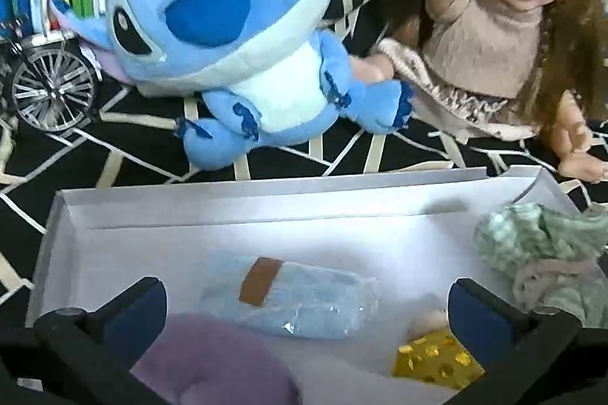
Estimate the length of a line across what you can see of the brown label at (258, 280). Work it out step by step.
True size ~ 2.7 cm
Opposite edges: (247, 303), (270, 257)
Size in pixels = sqrt((270 - 247)**2 + (303 - 257)**2) = 51 px
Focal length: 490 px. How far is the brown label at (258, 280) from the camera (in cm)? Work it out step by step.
Depth = focal length * true size / size in pixels = 490 * 2.7 / 51 = 25.9 cm
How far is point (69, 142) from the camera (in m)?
0.327
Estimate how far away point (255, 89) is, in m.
0.307
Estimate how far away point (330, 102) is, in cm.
32.4
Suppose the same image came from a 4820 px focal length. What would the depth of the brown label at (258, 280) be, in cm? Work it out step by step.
Depth = focal length * true size / size in pixels = 4820 * 2.7 / 51 = 255.2 cm
